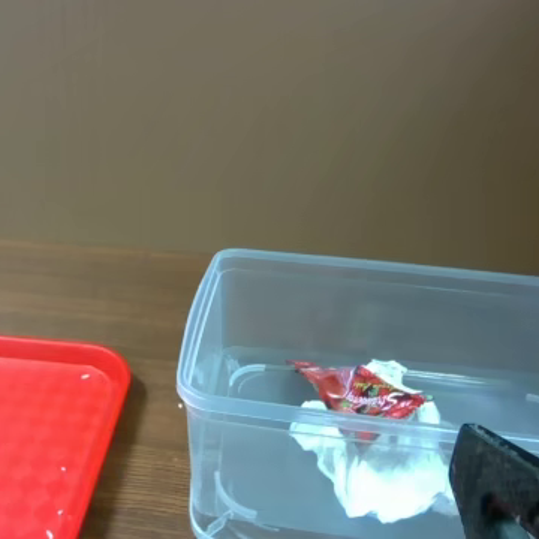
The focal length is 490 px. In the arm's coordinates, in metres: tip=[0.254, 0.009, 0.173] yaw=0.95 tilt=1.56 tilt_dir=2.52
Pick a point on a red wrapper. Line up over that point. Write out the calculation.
Red wrapper: at (354, 391)
Where the gripper would land: below the image
Error right in the image: about 0.101 m
Error up in the image: about 0.198 m
Image right, in the arm's axes = (cos(yaw), sin(yaw)) = (cos(0.95), sin(0.95)) = (0.582, 0.813)
Image up, in the arm's axes = (-sin(yaw), cos(yaw)) = (-0.813, 0.582)
Move = error right * image right + error up * image up = 0.101 * (0.582, 0.813) + 0.198 * (-0.813, 0.582) = (-0.102, 0.197) m
Goal = tip + move = (0.254, 0.009) + (-0.102, 0.197) = (0.152, 0.206) m
Distance to move = sqrt((-0.102)^2 + 0.197^2) = 0.222 m
Lined up already (within 0.02 m)? 0.222 >= 0.02, so no
